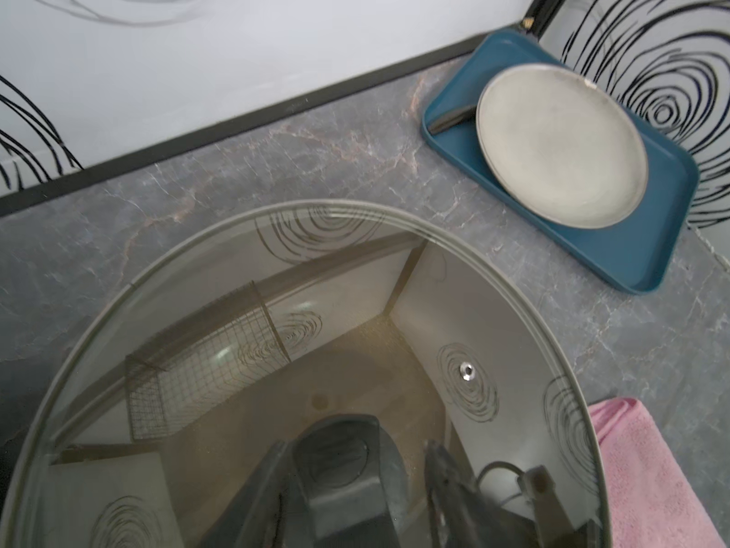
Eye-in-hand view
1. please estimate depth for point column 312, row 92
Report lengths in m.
Point column 312, row 92 is at a depth of 0.362 m.
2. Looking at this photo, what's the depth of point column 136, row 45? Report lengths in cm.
Seen from the camera, point column 136, row 45 lies at a depth of 25.1 cm.
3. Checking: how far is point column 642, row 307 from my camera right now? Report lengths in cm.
Along the camera's viewing axis, point column 642, row 307 is 33.4 cm out.
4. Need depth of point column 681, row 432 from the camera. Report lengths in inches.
The depth of point column 681, row 432 is 11.9 in.
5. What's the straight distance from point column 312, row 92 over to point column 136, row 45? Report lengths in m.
The segment joining point column 312, row 92 and point column 136, row 45 has a length of 0.171 m.
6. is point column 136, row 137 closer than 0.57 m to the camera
yep
